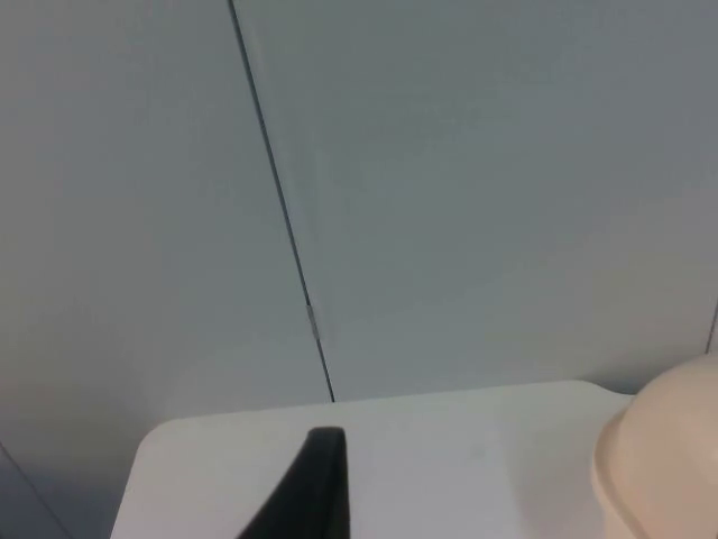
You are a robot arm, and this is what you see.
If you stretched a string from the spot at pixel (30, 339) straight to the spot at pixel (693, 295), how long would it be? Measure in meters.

Around 0.646 meters

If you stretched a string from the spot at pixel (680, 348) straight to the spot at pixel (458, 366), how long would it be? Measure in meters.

Around 0.227 meters

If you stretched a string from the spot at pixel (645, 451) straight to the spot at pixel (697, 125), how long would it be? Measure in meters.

Around 0.263 meters

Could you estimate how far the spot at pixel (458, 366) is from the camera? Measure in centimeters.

Around 72.7 centimeters

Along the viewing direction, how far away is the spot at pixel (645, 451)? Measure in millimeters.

Around 458 millimeters

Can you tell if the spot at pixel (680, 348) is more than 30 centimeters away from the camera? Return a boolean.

True

